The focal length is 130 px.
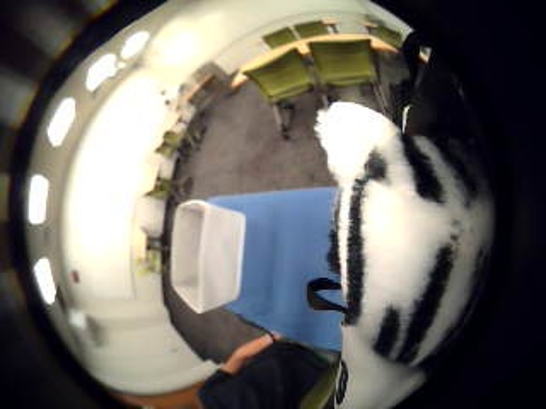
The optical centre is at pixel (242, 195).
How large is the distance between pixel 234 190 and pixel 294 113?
3.479ft

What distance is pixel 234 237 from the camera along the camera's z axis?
43.6 cm

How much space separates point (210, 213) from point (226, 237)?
0.322ft

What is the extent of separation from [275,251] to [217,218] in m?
0.203

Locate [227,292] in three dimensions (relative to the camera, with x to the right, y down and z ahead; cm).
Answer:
(-5.1, 33.8, 39.4)

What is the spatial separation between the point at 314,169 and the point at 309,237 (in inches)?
32.16

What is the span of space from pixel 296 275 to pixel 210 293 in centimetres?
26.8

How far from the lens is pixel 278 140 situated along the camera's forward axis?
1242 mm

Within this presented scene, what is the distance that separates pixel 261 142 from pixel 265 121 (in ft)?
0.991

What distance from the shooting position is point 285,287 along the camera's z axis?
32.7 cm

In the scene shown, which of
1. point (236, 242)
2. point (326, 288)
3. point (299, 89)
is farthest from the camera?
point (299, 89)

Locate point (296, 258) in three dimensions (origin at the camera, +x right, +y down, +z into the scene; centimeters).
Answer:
(15.1, 17.8, 33.7)

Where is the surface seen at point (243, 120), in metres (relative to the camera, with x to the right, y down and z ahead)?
(0.008, -1.045, 1.669)

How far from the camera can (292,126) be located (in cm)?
118.5

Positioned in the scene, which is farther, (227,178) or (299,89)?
(227,178)

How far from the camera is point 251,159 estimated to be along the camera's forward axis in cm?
138.8

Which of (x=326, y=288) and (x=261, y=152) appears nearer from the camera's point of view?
(x=326, y=288)

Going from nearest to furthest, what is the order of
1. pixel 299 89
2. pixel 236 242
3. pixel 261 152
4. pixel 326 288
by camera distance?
pixel 326 288 < pixel 236 242 < pixel 299 89 < pixel 261 152

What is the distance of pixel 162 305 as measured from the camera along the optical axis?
2104 mm

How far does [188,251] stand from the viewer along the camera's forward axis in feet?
1.735

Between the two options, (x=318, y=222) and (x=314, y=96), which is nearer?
(x=318, y=222)

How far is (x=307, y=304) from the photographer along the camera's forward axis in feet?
0.900

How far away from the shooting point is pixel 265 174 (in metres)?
1.240
